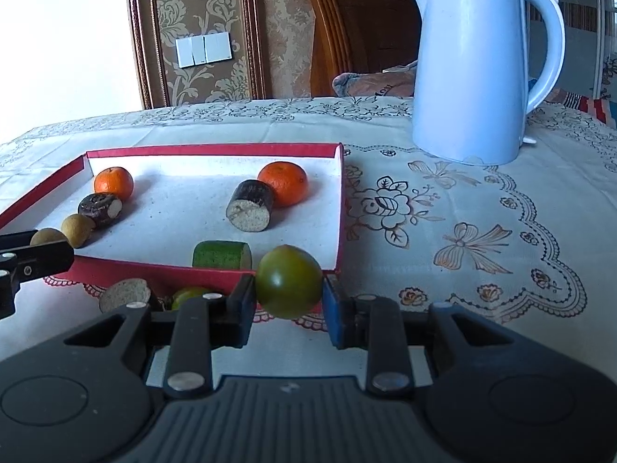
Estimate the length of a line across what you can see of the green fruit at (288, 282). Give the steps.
Actual size ~ 3.0 cm
Edge pixels: (285, 319), (292, 245)
Apparent size = sqrt((292 - 285)**2 + (319 - 245)**2) = 74 px
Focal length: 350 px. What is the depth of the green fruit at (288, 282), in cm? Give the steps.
Distance from the camera = focal length * actual size / apparent size = 350 * 3.0 / 74 = 14.2 cm
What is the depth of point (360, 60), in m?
1.24
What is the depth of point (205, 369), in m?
0.06
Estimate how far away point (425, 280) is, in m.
0.21
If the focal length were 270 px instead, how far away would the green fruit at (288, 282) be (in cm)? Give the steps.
Distance from the camera = focal length * actual size / apparent size = 270 * 3.0 / 74 = 10.9 cm
